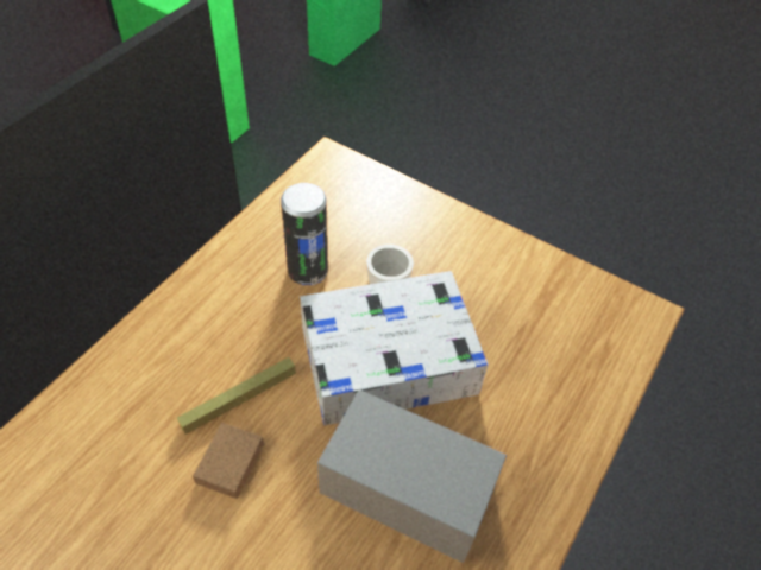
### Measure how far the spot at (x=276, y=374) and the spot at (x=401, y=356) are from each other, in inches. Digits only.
5.7

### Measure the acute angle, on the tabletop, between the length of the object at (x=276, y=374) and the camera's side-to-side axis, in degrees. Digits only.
35

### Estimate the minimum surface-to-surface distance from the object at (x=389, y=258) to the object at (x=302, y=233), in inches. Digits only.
1.9

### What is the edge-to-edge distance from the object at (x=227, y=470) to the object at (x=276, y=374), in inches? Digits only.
0.7

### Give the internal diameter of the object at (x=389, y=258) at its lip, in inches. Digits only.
1.9

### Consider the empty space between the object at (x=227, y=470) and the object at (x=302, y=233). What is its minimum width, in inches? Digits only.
8.4

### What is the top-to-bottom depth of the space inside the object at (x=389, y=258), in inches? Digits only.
1.1

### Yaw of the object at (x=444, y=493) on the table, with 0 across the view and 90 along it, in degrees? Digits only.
25

